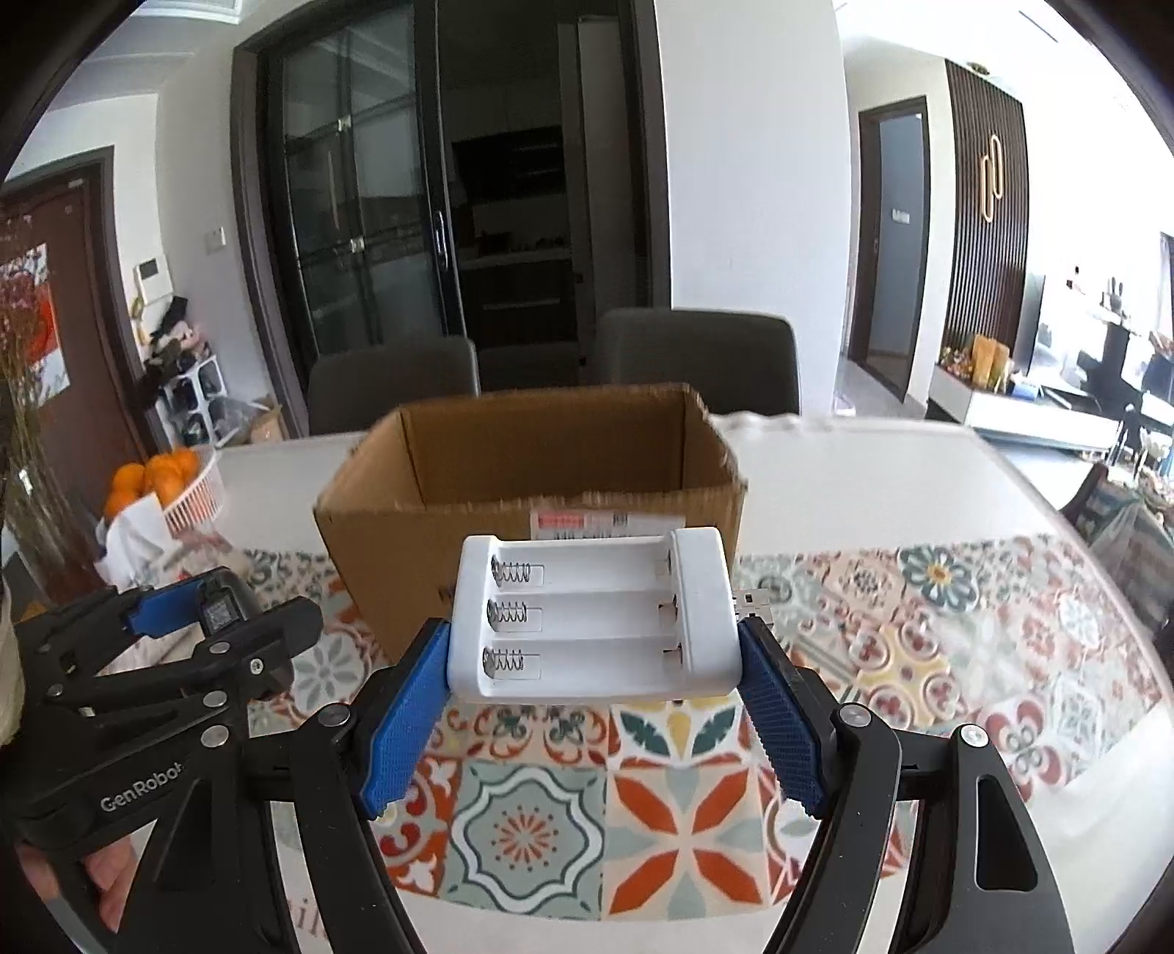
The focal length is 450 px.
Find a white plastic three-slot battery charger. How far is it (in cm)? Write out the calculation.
Position in the image: (594, 613)
Edges: (451, 624), (734, 611)
Size in pixels = sqrt((734 - 451)^2 + (624 - 611)^2) = 283 px
Actual size ≈ 7.4 cm
Distance from the camera = focal length * actual size / size in pixels = 450 * 7.4 / 283 = 11.8 cm
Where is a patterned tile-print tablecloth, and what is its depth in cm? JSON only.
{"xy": [682, 807], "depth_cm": 22.4}
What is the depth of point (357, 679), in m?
0.306
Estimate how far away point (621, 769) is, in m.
0.249
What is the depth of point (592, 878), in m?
0.191
